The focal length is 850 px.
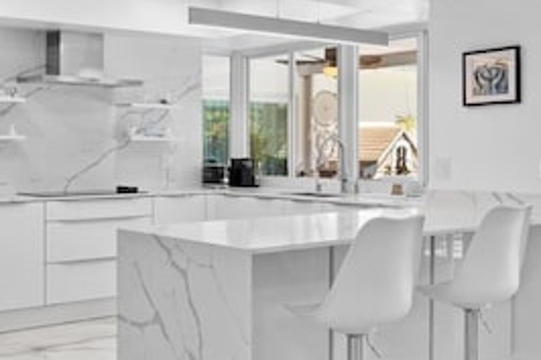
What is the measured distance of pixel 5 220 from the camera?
5726mm

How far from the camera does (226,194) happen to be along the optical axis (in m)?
6.72

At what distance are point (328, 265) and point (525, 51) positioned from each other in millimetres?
1514

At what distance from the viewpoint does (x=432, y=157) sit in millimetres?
4584

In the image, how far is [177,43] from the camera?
6953 mm

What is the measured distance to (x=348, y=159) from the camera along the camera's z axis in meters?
6.44

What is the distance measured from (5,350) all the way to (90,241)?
3.35 feet

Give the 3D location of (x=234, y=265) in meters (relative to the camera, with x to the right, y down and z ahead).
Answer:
(-0.11, 0.29, 2.92)

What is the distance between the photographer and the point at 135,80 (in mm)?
6662

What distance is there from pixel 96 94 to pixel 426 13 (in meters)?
2.69

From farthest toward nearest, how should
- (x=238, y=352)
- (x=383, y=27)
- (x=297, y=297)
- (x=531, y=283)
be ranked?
1. (x=383, y=27)
2. (x=531, y=283)
3. (x=297, y=297)
4. (x=238, y=352)

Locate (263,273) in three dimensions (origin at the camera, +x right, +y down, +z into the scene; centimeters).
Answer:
(-2, 36, 337)

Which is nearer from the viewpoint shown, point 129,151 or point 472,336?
point 472,336

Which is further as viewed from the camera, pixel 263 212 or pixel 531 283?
pixel 263 212

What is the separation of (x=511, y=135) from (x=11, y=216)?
3.29 meters

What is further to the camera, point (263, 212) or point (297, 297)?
point (263, 212)

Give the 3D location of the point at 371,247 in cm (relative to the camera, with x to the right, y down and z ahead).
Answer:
(34, 23, 285)

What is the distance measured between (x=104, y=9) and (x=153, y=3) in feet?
1.29

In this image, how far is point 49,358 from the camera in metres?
5.09

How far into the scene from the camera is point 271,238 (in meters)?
3.07

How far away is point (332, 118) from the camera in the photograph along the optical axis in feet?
21.9

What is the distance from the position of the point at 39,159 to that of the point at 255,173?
1.72 meters

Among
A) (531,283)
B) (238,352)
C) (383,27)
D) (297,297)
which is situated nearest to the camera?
(238,352)
